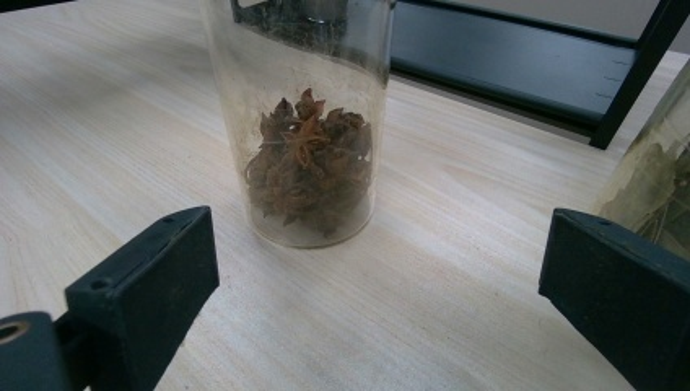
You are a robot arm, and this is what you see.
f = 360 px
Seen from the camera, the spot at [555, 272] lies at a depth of 9.0 cm.
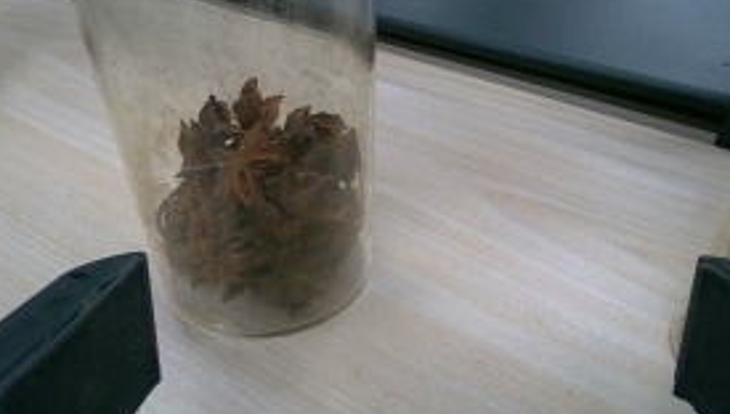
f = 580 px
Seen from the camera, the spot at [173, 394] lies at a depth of 14.4 cm.
